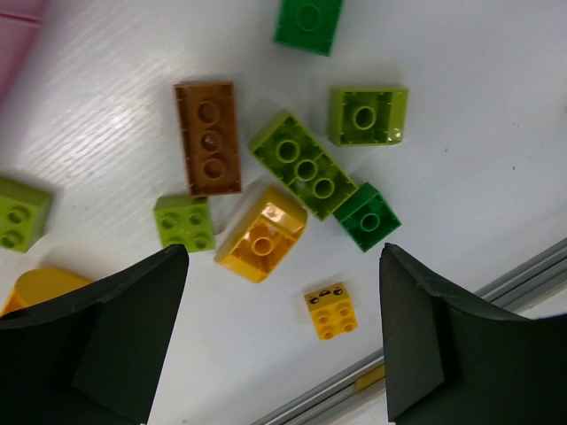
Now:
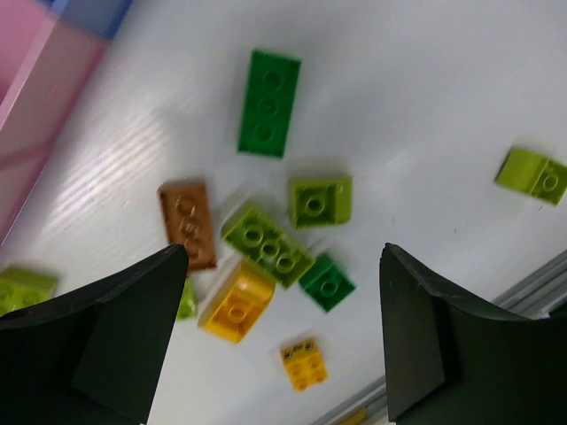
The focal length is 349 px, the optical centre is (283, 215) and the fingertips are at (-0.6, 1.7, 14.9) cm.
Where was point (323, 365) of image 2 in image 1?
[353, 312]
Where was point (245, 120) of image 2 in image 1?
[286, 2]
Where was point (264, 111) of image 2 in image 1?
out of view
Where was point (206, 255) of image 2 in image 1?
[229, 176]
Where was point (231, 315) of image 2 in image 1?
[255, 249]
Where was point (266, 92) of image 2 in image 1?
out of view
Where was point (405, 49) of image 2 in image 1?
out of view
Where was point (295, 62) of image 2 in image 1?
out of view
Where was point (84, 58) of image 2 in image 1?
out of view
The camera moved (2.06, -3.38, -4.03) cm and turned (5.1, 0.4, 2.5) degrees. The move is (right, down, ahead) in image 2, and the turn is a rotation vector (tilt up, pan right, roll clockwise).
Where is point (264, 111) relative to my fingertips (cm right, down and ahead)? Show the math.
Match in image 1: out of view, so can't triangulate
Depth ≈ 22.4 cm
Right of the camera = (x − centre x) × depth ÷ focal length = (264 − 283) × 22.4 ÷ 349 = -1.2 cm
Down from the camera = (y − centre y) × depth ÷ focal length = (111 − 215) × 22.4 ÷ 349 = -6.7 cm
Offset = (right, down, depth) − fingertips = (-1.2, -6.7, 22.4) − (-0.6, 1.7, 14.9) = (-0.6, -8.4, 7.5) cm
Between the fingers? no
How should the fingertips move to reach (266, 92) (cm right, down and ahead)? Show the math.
Match in image 1: out of view, so can't triangulate
Depth ≈ 22.1 cm
Right of the camera = (x − centre x) × depth ÷ focal length = (266 − 283) × 22.1 ÷ 349 = -1.1 cm
Down from the camera = (y − centre y) × depth ÷ focal length = (92 − 215) × 22.1 ÷ 349 = -7.8 cm
Offset = (right, down, depth) − fingertips = (-1.1, -7.8, 22.1) − (-0.6, 1.7, 14.9) = (-0.5, -9.5, 7.2) cm
Between the fingers? no
